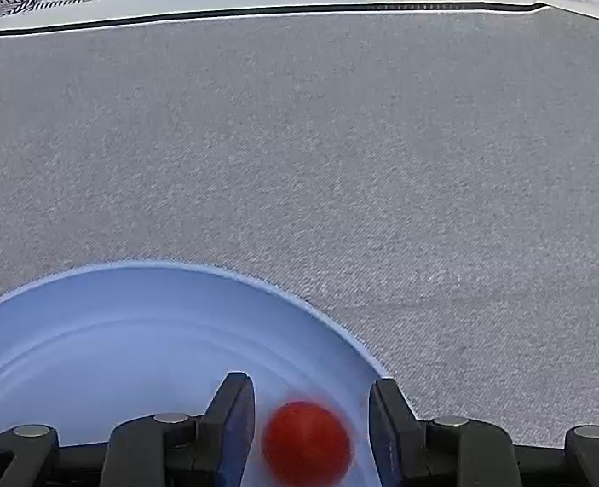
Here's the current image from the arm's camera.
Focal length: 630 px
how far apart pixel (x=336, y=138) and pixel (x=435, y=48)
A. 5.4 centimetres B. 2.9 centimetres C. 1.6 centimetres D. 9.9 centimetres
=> D.
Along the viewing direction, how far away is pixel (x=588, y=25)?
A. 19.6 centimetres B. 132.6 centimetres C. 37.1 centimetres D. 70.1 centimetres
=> C.
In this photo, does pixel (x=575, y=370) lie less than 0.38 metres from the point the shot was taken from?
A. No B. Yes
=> B.
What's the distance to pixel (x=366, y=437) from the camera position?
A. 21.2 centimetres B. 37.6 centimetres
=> A.
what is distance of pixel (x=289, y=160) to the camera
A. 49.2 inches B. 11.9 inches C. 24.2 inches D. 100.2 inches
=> B.
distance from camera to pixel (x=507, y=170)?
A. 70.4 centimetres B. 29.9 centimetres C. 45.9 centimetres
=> B.
